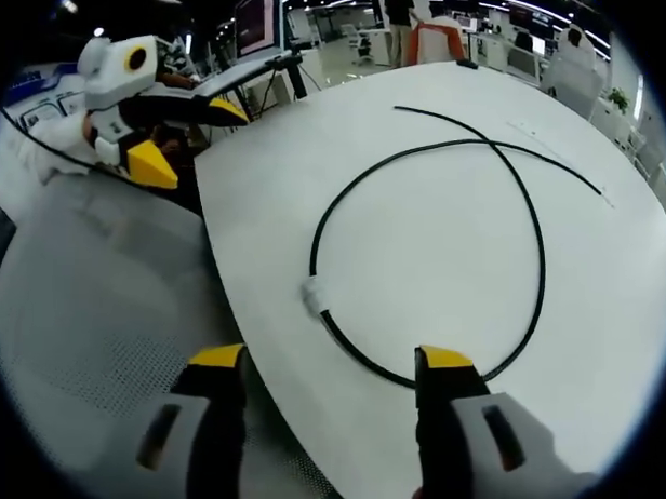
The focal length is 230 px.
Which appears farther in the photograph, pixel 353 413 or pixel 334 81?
pixel 334 81

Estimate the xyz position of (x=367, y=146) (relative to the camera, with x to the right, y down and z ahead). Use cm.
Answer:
(5.2, -15.7, 32.0)

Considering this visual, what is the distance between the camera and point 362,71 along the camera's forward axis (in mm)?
2986

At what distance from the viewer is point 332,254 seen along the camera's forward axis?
0.742ft

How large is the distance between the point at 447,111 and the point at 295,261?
41.0 centimetres

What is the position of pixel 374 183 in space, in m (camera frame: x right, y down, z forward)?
(0.051, -0.082, 0.271)

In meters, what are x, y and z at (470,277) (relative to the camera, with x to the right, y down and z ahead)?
(0.126, 0.025, 0.181)

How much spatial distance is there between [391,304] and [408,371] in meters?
0.059

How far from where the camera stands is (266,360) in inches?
7.02

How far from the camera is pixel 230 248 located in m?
0.261

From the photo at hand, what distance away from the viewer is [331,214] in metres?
0.256

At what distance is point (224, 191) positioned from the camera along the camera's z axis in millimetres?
337

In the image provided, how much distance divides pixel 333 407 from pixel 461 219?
0.715 feet

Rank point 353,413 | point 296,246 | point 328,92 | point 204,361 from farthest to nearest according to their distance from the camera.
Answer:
point 328,92 → point 296,246 → point 353,413 → point 204,361

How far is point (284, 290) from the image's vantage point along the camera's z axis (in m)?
0.214

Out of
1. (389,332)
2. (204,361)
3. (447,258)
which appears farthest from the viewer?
(447,258)

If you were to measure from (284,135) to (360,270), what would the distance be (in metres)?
0.332

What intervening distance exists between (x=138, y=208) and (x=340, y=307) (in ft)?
0.919

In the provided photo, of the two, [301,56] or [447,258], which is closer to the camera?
[447,258]

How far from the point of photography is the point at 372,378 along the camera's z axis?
155 mm

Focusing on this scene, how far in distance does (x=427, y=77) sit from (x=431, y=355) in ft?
2.449

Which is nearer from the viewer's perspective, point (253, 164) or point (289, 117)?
point (253, 164)

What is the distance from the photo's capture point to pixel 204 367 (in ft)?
0.226
